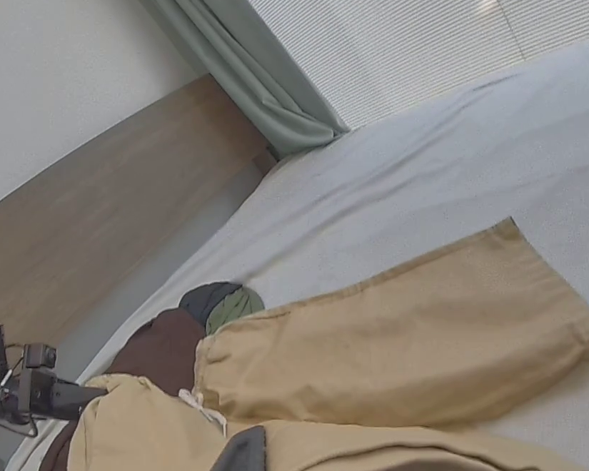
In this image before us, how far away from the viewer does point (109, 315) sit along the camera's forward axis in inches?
38.48

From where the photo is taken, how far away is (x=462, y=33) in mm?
1081

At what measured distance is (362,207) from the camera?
2.377 feet

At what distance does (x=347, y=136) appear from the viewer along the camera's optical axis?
129.5 cm

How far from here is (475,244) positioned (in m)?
0.428

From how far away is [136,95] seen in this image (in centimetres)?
122.6

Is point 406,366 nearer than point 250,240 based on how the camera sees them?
Yes

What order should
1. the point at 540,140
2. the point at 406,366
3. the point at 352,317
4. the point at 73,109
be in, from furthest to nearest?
the point at 73,109 → the point at 540,140 → the point at 352,317 → the point at 406,366

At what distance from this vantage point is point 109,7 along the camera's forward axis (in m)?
1.196

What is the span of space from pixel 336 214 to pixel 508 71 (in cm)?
68.2

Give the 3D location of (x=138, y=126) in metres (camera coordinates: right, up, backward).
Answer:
(-0.528, 0.371, -1.165)

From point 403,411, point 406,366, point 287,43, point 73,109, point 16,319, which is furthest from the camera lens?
point 287,43

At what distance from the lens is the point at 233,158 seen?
1.427 meters

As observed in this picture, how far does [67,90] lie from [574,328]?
1370mm

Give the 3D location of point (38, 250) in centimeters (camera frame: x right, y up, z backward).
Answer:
(-69.2, -3.9, -87.1)

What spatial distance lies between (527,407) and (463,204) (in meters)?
0.344

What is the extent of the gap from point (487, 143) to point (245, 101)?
94.7 cm

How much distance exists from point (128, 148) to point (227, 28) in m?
0.572

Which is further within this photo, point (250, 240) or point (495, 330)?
point (250, 240)

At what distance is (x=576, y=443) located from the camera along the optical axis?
20.0 cm

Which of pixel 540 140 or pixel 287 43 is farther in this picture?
pixel 287 43

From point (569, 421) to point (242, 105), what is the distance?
53.48 inches

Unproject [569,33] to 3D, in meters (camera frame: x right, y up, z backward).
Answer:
(0.858, 0.620, -0.909)
